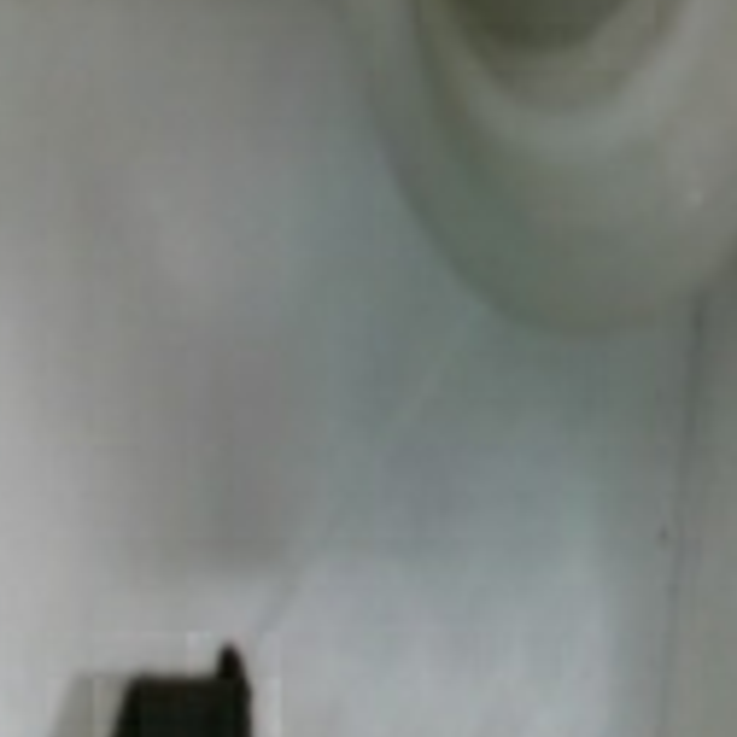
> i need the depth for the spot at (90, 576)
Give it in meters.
0.107
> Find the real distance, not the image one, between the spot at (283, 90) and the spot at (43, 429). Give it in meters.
0.033
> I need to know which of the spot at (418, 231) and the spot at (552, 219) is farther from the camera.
spot at (418, 231)
